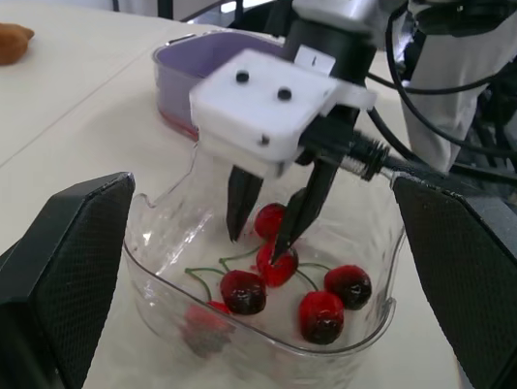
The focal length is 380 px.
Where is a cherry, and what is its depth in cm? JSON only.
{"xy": [242, 289], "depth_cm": 23.2}
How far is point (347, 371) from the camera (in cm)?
20.1
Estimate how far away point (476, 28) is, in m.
0.285
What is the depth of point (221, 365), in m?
0.207
